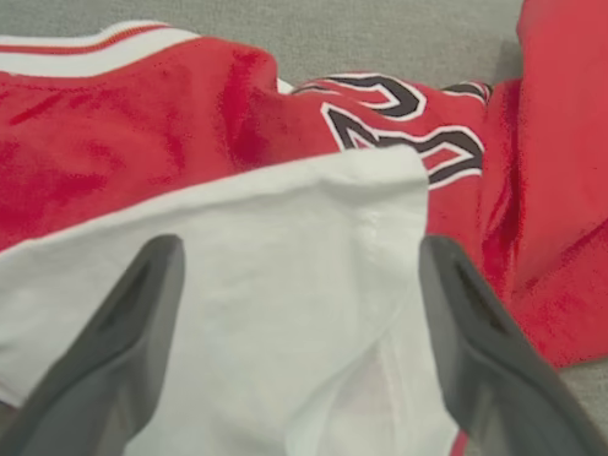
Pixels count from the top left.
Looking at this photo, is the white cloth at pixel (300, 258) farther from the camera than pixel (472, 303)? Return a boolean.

true

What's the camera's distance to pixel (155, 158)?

around 16.1 centimetres

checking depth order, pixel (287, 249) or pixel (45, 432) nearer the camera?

pixel (45, 432)

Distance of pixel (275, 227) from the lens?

around 14.5 centimetres

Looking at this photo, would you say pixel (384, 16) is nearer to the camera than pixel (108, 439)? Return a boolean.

false

